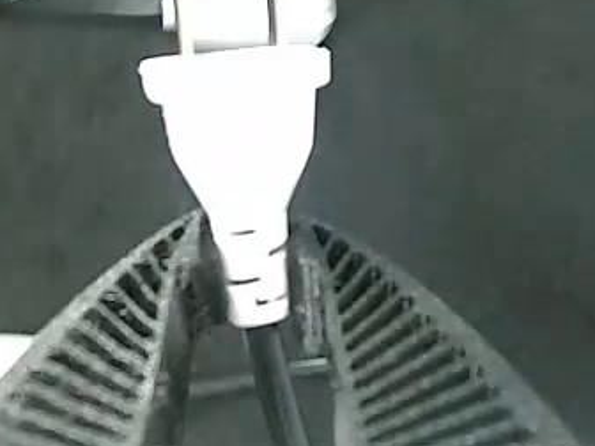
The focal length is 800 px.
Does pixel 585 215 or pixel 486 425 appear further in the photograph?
pixel 585 215

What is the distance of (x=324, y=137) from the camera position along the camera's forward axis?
0.290 meters

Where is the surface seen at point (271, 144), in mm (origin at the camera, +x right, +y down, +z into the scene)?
(-4, -12, 119)

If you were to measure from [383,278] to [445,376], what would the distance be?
0.021m

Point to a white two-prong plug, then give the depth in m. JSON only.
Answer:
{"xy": [232, 119], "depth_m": 0.116}

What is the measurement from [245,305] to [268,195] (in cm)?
1.9

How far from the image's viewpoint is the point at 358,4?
0.991 ft

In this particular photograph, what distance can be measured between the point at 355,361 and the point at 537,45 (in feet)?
0.807

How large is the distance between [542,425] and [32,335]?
20.3cm

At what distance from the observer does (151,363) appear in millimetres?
101

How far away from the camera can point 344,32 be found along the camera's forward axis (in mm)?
299

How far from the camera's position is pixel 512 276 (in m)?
0.296

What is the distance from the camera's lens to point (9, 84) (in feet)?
0.888

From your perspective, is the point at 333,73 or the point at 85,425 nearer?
the point at 85,425

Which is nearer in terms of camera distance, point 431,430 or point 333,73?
point 431,430

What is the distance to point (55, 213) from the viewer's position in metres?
0.267

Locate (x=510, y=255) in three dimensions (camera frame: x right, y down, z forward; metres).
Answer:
(0.078, 0.012, 0.297)

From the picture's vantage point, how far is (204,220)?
131 millimetres
